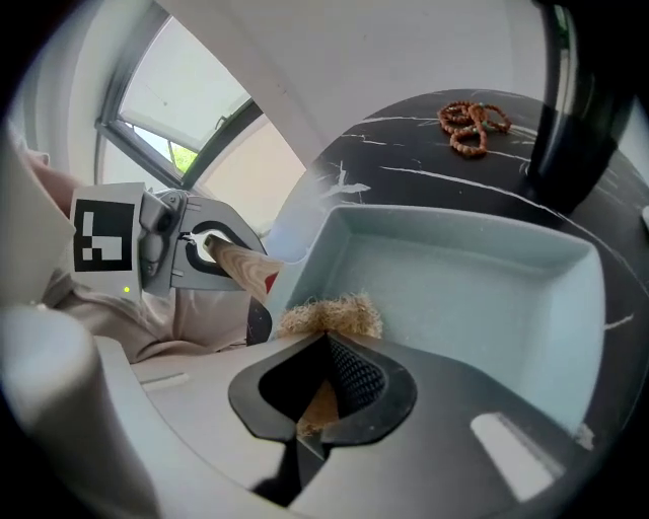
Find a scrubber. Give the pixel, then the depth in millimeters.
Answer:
(330, 316), 113 millimeters

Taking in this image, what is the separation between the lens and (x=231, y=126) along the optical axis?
0.62 m

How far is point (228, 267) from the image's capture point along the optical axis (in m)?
0.14

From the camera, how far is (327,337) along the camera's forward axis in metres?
0.10

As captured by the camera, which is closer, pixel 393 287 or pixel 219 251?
pixel 393 287

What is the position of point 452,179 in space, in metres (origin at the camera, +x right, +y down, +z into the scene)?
(0.128, -0.077, 0.118)

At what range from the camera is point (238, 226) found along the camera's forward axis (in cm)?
14.8

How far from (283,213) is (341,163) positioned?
0.12 m

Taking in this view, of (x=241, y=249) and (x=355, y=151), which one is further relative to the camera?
(x=355, y=151)

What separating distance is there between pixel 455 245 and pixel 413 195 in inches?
2.71

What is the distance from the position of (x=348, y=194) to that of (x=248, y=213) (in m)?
1.28

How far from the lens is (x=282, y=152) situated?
79.3 cm

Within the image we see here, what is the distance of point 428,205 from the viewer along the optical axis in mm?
122

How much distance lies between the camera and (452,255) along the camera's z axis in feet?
0.31

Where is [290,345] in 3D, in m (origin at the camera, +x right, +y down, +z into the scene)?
(-0.020, 0.052, 0.081)

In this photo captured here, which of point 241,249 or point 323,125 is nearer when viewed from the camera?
point 241,249

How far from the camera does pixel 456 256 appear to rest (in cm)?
9.1

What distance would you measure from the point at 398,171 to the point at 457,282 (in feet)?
0.45
